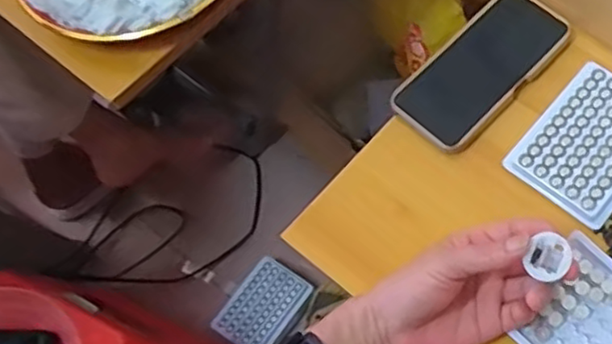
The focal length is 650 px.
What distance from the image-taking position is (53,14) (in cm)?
62.8

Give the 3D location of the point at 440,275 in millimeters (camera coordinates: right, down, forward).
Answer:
(91, 69, 419)

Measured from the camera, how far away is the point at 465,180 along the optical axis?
0.51m

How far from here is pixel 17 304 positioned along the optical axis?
775 mm

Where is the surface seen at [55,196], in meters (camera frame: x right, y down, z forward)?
(-0.334, 0.036, 1.061)

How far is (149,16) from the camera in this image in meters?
0.61

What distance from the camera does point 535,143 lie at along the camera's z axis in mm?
497

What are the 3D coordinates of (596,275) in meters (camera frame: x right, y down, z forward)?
(0.217, 0.078, 0.445)

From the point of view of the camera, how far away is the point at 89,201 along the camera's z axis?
3.527ft

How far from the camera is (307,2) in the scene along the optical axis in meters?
1.18

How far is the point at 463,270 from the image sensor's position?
421mm

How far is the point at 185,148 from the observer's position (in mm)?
1056

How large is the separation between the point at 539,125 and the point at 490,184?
0.07 meters
